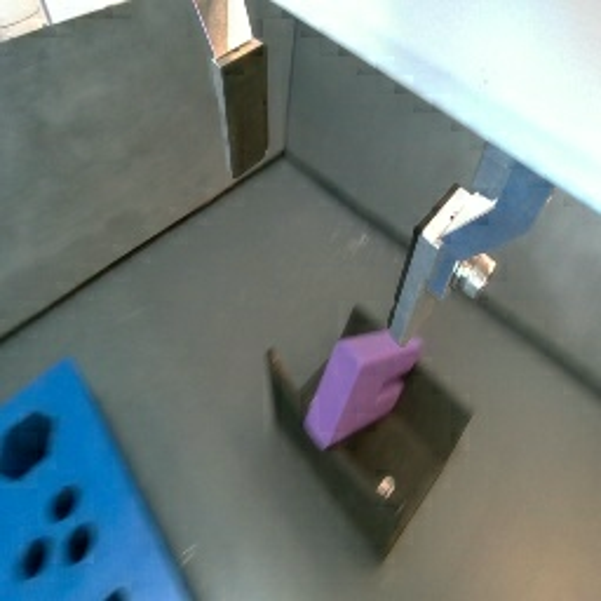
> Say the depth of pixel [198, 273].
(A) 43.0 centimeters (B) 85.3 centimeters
A
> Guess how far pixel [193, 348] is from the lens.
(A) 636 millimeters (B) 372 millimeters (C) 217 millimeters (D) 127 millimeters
B
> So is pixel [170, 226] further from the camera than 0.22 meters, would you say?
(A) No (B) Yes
B
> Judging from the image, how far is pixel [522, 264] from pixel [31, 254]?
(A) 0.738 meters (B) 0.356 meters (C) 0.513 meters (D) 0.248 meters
C
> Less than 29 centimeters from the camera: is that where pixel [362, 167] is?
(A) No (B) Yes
A
